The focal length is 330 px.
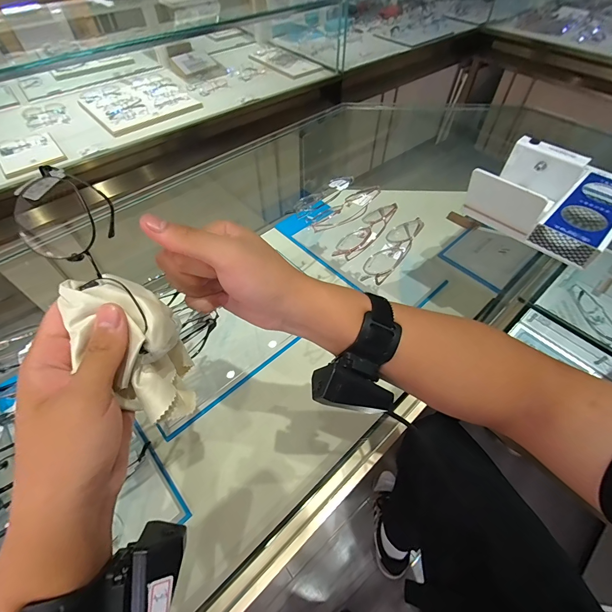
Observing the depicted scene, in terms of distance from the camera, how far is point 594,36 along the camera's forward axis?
1.596m

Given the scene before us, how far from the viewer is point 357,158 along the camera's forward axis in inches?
79.85

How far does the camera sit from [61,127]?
1.083 meters

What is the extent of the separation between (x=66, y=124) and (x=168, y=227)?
125.0cm

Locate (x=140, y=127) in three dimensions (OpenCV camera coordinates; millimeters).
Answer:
(-567, -609, 1119)

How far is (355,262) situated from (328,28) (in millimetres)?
1700

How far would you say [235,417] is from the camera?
543mm

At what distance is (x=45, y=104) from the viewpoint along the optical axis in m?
1.183

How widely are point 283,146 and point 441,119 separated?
1321mm

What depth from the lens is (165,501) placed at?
1.461 feet

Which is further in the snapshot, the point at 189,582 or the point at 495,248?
the point at 495,248

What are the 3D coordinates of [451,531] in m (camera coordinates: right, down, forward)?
(0.241, 0.374, 0.542)

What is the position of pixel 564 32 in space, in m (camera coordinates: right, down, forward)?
(1.326, -1.407, 1.679)

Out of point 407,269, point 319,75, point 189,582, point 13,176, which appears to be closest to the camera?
point 189,582

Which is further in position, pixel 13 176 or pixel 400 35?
pixel 400 35

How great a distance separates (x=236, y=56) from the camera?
1473 millimetres

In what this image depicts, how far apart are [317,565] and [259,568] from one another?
696mm

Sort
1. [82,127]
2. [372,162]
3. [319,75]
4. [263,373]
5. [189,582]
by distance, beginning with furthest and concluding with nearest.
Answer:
[372,162]
[319,75]
[82,127]
[263,373]
[189,582]

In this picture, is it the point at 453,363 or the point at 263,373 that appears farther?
the point at 263,373

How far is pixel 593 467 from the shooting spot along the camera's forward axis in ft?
0.814

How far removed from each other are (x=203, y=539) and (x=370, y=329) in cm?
39.2

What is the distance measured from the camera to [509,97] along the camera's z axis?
1939mm

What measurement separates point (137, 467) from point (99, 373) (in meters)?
0.357
